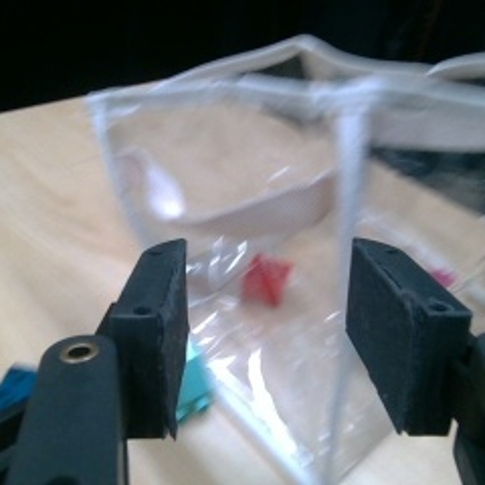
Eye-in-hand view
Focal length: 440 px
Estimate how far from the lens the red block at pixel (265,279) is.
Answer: 33.9 cm
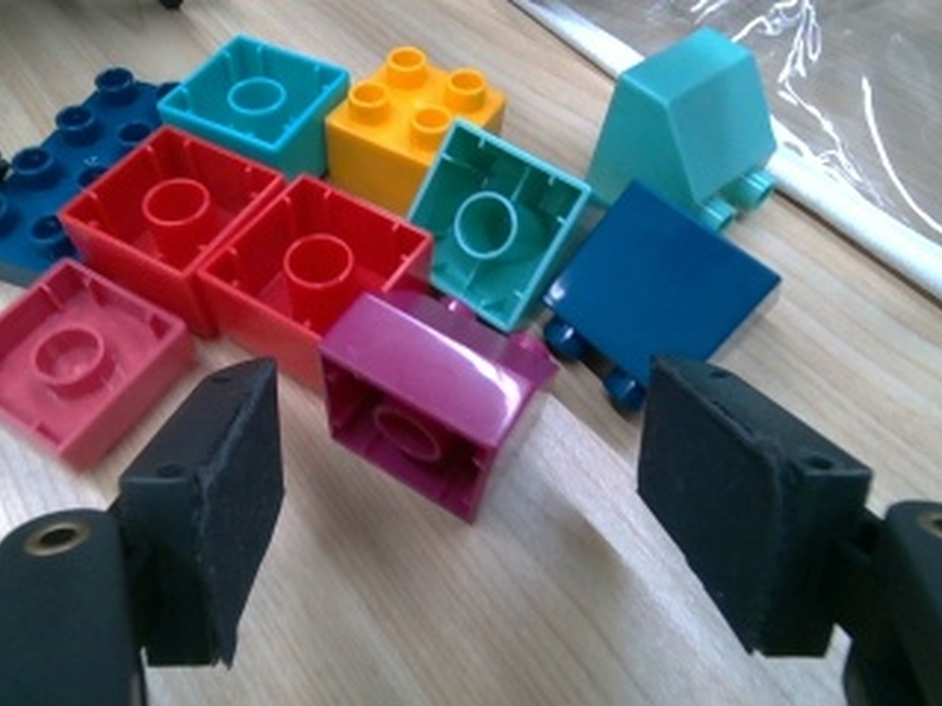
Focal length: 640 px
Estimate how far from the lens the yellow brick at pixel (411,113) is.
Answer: 14.0 cm
